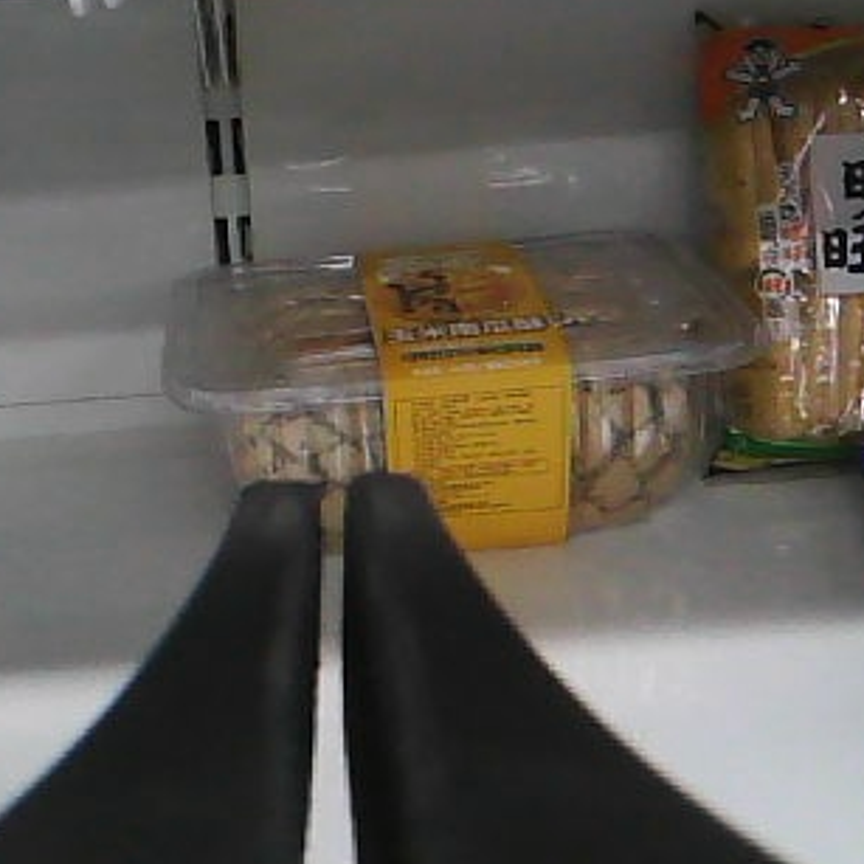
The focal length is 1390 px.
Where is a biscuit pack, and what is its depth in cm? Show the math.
Location: (462, 395)
Opposite edges: (209, 413), (719, 378)
Apparent size = √((719 - 209)² + (413 - 378)²) = 511 px
Actual size ≈ 20.8 cm
Depth = focal length × actual size / apparent size = 1390 × 20.8 / 511 = 56.6 cm
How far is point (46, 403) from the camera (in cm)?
71.5
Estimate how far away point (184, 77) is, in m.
0.669
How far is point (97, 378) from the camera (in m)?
0.712
